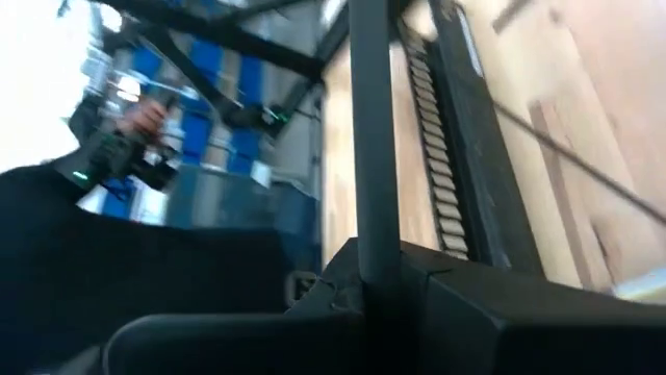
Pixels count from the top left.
Pixel <28, 68> sits 8.7 ft from the camera.
Of pixel <244, 213> and pixel <331, 204>, the one in front from the camera's view is pixel <331, 204>.
Of pixel <75, 169> and pixel <206, 127>, the shallower in depth is pixel <75, 169>.
Pixel <429, 175> lies at roughly 1.0 ft from the camera.
